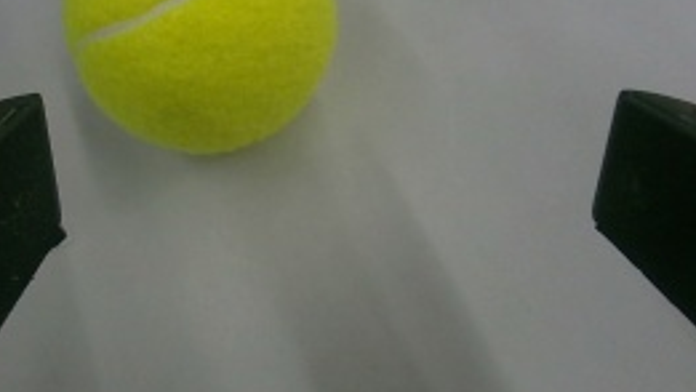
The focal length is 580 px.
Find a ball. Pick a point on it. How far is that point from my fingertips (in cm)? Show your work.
Where the fingertips would meet: pixel (329, 172), depth ≈ 11.2 cm
Ball: pixel (201, 14), depth ≈ 11.6 cm
Forward = object depth - fingertip depth = 11.6 - 11.2 = 0.4 cm
Right of the fingertips ≈ -2.5 cm
Down from the fingertips ≈ -3.1 cm
Total distance = sqrt(forward^2 + right^2 + down^2) = sqrt(0.4^2 + (-2.5)^2 + (-3.1)^2) = 4.0 cm
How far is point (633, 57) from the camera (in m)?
0.176
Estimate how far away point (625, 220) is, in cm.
8.2
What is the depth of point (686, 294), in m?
0.074
